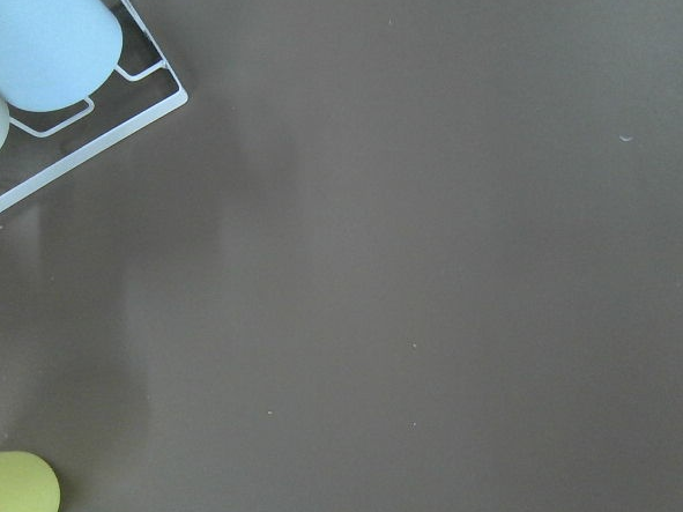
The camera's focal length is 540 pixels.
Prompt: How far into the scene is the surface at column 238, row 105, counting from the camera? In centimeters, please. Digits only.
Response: 37.5

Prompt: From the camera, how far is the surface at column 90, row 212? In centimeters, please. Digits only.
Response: 36.7

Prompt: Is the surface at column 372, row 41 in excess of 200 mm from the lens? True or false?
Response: true

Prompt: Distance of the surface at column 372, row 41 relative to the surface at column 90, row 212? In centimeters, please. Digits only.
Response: 22.7

